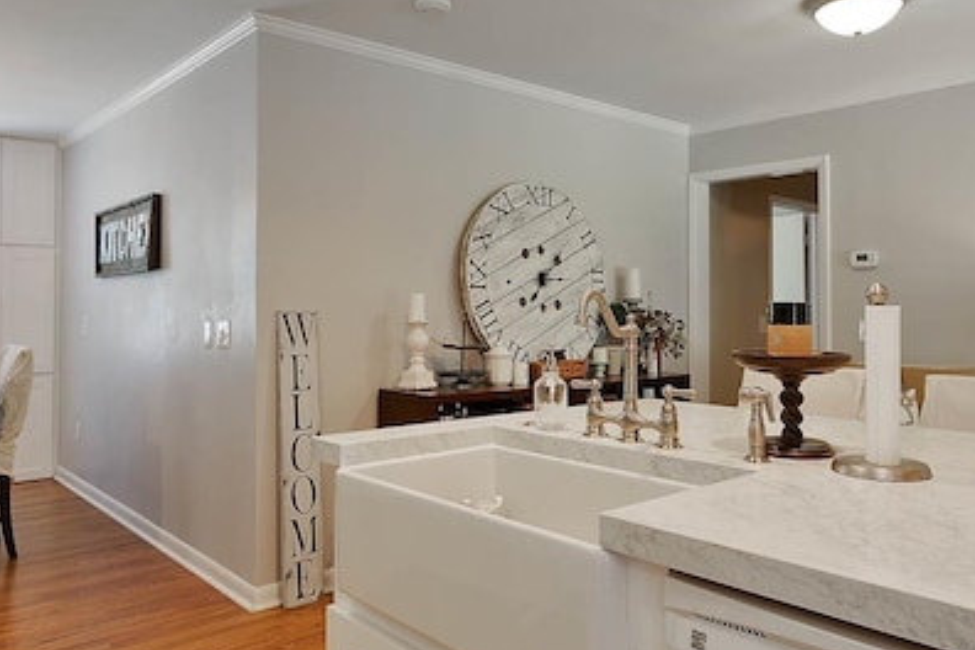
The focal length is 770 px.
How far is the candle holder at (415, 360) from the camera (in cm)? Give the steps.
Edge pixels: (417, 321), (417, 390)
Physical size ≈ 31.9 cm
Apparent size = 390 - 321 = 69 px
Depth = focal length × physical size / apparent size = 770 × 31.9 / 69 = 356.0 cm
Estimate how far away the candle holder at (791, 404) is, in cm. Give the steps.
Edge pixels: (732, 357), (851, 357)
Physical size ≈ 22.8 cm
Apparent size = 851 - 732 = 119 px
Depth = focal length × physical size / apparent size = 770 × 22.8 / 119 = 147.5 cm
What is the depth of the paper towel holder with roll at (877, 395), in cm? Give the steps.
Edge pixels: (883, 285), (845, 475)
Physical size ≈ 33.2 cm
Apparent size = √((883 - 845)² + (475 - 285)²) = 194 px
Depth = focal length × physical size / apparent size = 770 × 33.2 / 194 = 131.8 cm
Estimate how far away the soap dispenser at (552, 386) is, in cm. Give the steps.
Edge pixels: (550, 352), (550, 429)
Physical size ≈ 20.2 cm
Apparent size = 429 - 352 = 77 px
Depth = focal length × physical size / apparent size = 770 × 20.2 / 77 = 202.0 cm
